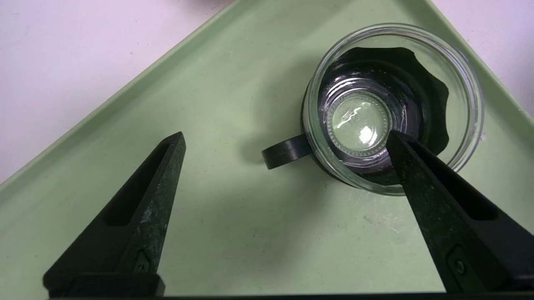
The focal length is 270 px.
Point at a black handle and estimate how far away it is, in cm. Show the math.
Location: (292, 149)
Opposite edges: (264, 160), (308, 143)
Span in the image = sqrt((308 - 264)^2 + (160 - 143)^2) = 47 px
Actual span ≈ 2.4 cm
Distance = focal length * actual span / span in the image = 270 * 2.4 / 47 = 13.8 cm
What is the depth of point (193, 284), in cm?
16.7
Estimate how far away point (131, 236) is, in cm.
7.0
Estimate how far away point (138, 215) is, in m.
0.076
